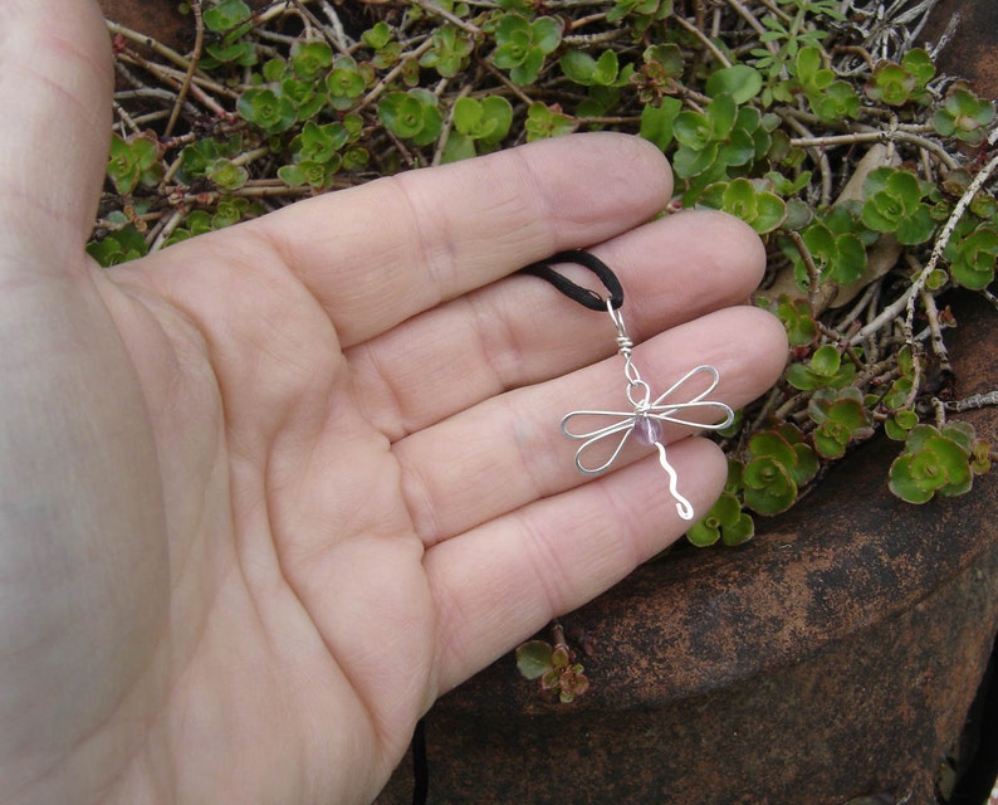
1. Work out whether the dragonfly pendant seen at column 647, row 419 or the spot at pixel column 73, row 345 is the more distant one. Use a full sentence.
Between the spot at pixel column 73, row 345 and the dragonfly pendant seen at column 647, row 419, the one that lies farther from the camera is the dragonfly pendant seen at column 647, row 419.
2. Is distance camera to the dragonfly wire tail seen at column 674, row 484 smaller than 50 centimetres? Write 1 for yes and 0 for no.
1
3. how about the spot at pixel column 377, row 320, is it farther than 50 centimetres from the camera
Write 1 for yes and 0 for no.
0
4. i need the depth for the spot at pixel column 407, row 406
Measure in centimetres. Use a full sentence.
In camera coordinates, the spot at pixel column 407, row 406 has a depth of 29.0 centimetres.
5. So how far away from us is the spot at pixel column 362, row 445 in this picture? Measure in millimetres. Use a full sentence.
The depth of the spot at pixel column 362, row 445 is 280 millimetres.
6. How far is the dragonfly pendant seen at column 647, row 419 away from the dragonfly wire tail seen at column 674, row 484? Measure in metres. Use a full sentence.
Between the dragonfly pendant seen at column 647, row 419 and the dragonfly wire tail seen at column 674, row 484, the distance is 0.013 metres.
